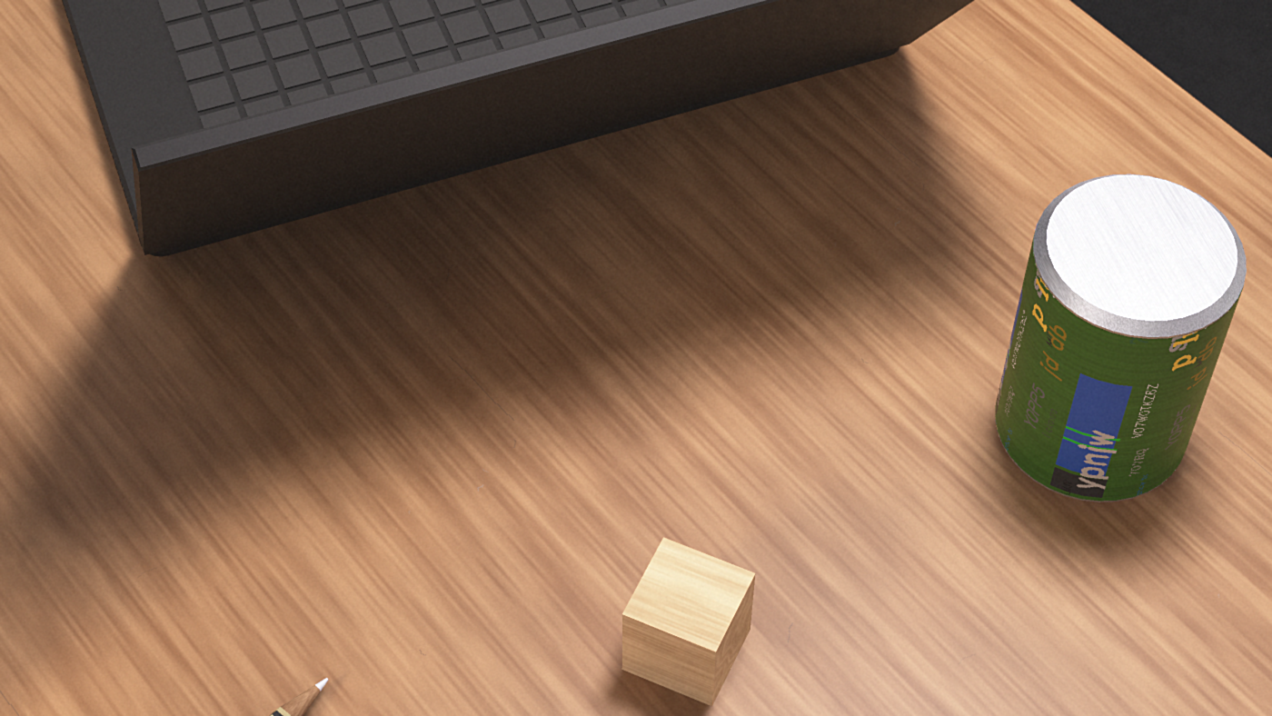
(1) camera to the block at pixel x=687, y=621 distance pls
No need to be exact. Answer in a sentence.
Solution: It's roughly 31 inches from the lens.
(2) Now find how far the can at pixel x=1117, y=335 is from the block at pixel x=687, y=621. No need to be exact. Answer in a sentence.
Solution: I get 7 inches.
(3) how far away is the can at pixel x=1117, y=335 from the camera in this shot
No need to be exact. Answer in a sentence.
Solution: The camera is 30 inches from the can at pixel x=1117, y=335.
